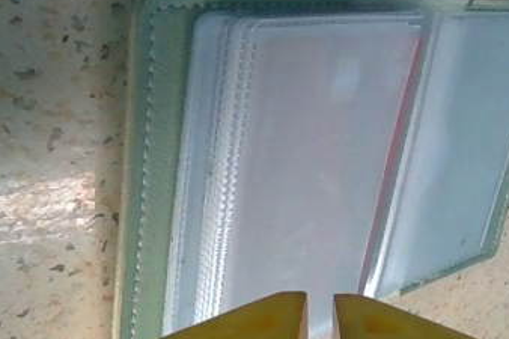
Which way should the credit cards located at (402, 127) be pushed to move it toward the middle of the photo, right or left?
left

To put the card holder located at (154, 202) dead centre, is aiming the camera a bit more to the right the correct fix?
no

